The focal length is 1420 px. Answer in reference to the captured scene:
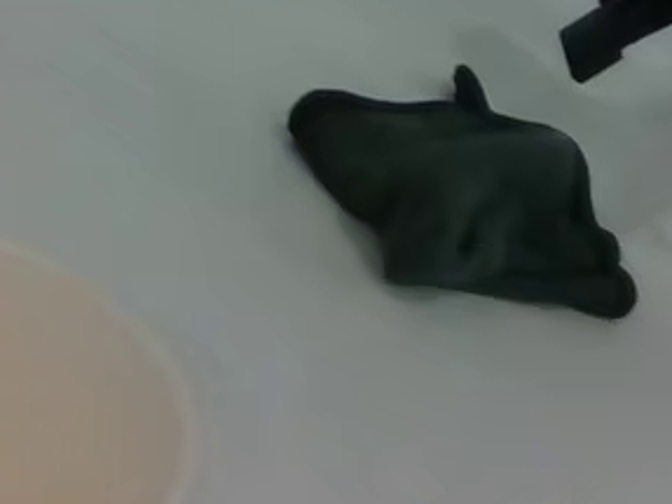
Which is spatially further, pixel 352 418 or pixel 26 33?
pixel 26 33

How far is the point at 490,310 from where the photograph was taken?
453 mm

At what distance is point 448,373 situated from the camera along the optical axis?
416 millimetres

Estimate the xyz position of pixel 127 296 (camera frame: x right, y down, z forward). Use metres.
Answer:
(-0.055, 0.012, 0.379)

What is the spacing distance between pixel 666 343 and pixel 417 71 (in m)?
0.159

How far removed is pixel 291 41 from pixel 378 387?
0.643ft

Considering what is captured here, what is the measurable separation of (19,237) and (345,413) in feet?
0.322

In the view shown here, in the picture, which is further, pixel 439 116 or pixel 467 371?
pixel 439 116

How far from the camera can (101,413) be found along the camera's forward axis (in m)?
0.237

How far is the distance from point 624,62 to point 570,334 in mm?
261

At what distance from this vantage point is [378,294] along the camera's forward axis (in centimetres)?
43.2

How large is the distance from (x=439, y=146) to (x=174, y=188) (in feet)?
0.303

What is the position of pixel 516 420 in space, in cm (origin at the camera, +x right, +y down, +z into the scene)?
(5.1, 4.8, 41.2)

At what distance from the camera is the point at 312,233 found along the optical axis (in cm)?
44.5

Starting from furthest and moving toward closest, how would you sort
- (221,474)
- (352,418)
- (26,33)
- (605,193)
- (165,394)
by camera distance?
(605,193) → (26,33) → (352,418) → (221,474) → (165,394)

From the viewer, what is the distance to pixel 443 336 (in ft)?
1.411

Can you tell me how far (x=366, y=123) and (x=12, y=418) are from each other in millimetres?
256

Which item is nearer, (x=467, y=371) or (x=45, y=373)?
(x=45, y=373)

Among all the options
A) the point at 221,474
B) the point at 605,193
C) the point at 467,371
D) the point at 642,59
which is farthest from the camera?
the point at 642,59

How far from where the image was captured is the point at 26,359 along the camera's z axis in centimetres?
24.2

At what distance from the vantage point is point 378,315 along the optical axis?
0.423 m

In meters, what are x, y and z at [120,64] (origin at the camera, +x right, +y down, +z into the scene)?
(-0.073, -0.063, 0.479)

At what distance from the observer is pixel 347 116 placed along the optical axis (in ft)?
1.582
